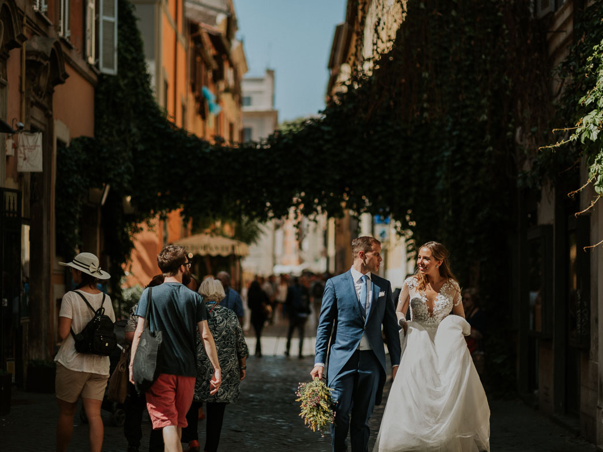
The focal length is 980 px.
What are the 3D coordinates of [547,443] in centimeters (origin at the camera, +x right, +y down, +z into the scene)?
(248, 219, 991)

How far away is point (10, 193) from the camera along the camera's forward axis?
1216cm

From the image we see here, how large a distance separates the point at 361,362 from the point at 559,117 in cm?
377

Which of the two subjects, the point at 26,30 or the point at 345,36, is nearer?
the point at 26,30

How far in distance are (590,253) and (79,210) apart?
8.53 meters

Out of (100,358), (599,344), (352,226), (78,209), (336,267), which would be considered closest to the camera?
(100,358)

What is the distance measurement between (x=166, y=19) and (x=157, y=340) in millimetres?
21906

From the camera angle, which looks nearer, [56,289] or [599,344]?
[599,344]

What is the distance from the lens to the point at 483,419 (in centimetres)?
770

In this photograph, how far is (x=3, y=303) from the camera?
470 inches

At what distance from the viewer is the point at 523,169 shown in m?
13.8

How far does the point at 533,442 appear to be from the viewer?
9.99 m

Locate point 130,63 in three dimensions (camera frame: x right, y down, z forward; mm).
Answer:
(-3196, -3050, 18393)

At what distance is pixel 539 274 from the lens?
43.9ft

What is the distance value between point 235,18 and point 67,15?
38.2 m

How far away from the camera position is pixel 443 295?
314 inches

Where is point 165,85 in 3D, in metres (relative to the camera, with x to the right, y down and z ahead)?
(-3.79, -3.91, 27.37)

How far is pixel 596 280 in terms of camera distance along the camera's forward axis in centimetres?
972

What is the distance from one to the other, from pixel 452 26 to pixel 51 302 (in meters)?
7.38

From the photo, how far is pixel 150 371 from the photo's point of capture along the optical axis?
22.2 ft

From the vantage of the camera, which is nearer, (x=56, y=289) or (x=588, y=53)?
(x=588, y=53)

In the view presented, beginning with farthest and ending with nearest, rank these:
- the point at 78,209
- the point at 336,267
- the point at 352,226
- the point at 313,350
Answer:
the point at 336,267 > the point at 352,226 > the point at 313,350 > the point at 78,209

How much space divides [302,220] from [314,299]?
13304 mm
